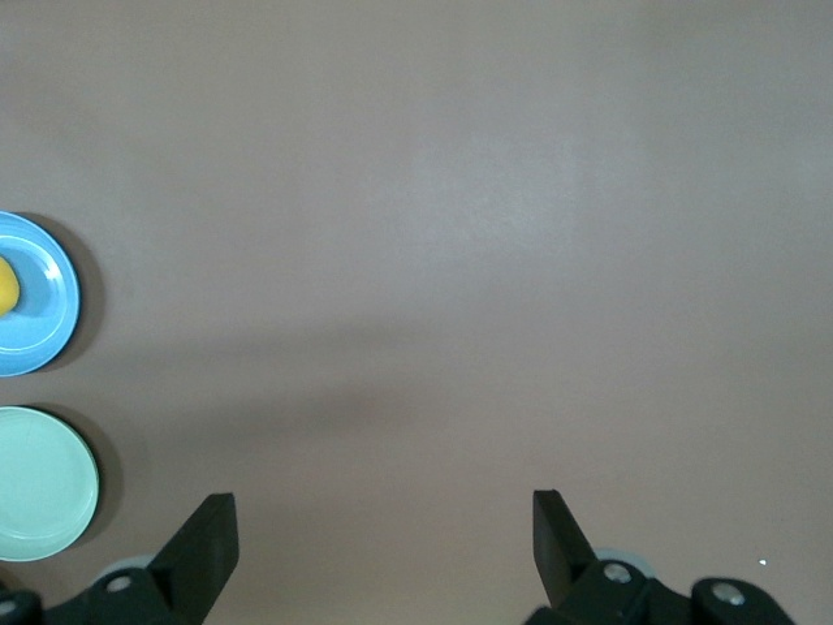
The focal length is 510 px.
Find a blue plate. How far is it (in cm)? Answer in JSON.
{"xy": [46, 301], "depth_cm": 60.2}
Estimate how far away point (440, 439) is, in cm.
63.2
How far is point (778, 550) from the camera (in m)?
0.652
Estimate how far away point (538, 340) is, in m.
0.617
